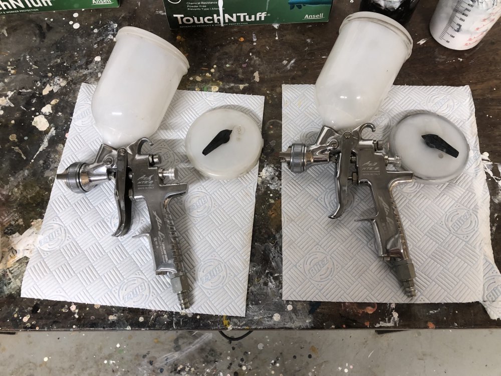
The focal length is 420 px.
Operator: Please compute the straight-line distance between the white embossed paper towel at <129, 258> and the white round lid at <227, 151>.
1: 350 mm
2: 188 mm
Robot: 2
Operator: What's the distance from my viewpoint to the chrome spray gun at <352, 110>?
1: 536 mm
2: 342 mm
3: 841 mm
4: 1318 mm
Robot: 1
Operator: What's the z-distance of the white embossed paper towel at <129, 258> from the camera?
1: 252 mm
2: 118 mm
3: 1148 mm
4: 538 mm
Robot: 4
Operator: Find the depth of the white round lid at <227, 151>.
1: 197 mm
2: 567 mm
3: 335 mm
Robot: 2
